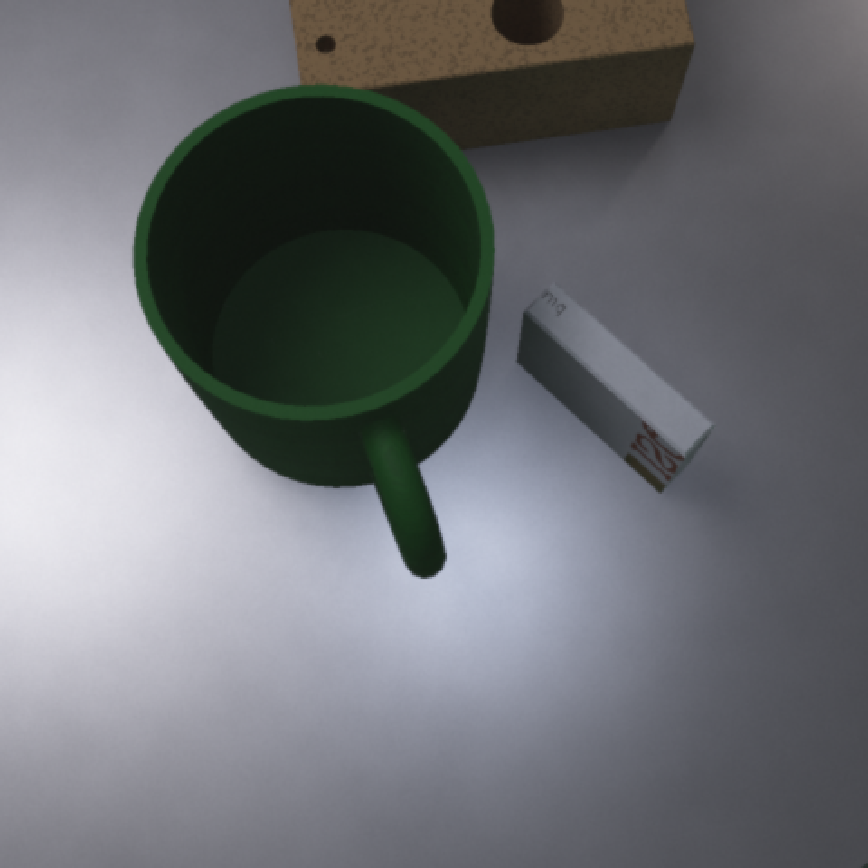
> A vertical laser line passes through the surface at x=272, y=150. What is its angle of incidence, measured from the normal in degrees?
89
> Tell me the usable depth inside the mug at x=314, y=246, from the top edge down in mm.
71
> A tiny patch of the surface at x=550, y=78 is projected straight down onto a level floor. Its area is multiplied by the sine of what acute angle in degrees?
0
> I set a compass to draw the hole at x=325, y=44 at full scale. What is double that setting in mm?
5
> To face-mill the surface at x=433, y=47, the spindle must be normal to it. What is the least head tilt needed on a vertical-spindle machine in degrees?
0
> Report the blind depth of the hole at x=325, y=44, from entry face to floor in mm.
7
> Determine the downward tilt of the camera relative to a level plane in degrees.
75
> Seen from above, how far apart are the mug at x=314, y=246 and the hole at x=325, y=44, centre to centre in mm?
70
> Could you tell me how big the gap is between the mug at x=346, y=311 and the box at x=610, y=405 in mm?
8
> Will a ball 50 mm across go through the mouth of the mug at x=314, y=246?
yes
